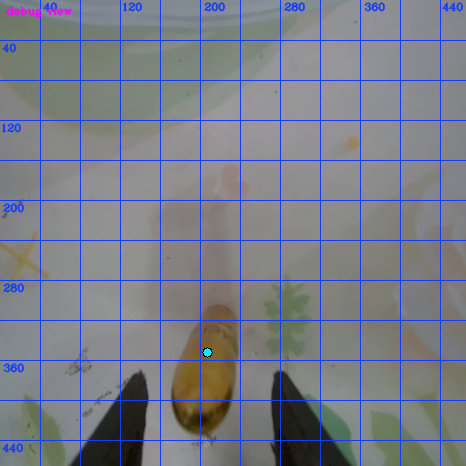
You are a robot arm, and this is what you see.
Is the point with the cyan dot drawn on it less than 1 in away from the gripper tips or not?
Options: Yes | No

Yes

